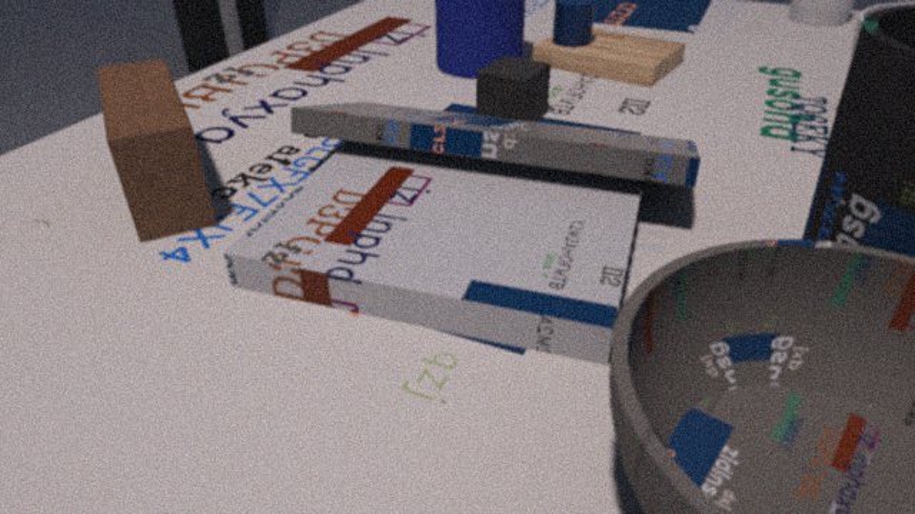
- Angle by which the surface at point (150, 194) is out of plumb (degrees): 0
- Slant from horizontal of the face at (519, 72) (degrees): 1
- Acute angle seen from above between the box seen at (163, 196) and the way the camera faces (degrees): 26
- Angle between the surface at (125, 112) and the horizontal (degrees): 0
